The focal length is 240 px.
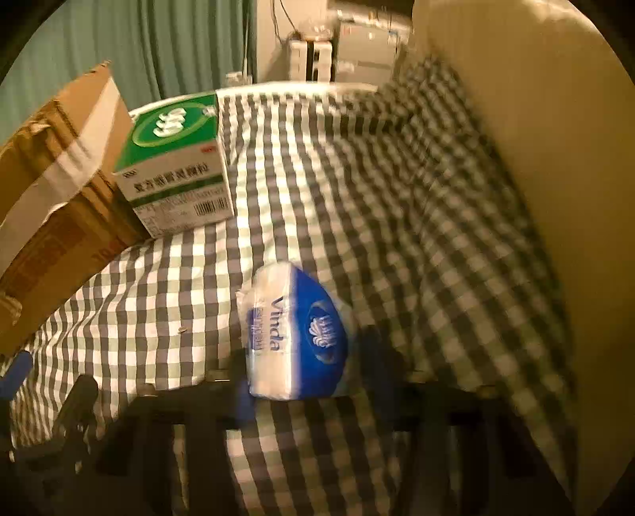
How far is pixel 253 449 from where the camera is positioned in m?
0.099

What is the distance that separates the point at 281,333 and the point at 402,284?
4.01 inches

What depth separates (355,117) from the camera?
0.242 metres

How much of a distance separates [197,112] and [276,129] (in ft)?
0.385

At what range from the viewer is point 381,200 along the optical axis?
0.196 metres

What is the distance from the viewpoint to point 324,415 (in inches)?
4.52

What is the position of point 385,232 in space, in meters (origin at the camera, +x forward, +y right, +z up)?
(0.179, 0.052, 0.026)

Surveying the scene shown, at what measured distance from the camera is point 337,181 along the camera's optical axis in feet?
0.676

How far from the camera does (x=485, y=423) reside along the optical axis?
4.8cm

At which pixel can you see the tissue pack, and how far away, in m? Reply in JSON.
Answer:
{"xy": [295, 333], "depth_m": 0.084}

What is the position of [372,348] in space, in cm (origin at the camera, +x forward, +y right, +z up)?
(9.4, 2.2, -3.3)

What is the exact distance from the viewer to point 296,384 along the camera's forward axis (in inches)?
3.05

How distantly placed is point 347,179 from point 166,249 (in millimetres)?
162

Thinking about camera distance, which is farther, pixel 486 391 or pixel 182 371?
pixel 182 371

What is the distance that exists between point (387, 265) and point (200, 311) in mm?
128

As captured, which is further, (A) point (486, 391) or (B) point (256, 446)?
(B) point (256, 446)

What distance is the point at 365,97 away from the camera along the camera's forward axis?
246 mm

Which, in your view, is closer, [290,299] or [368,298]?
[290,299]
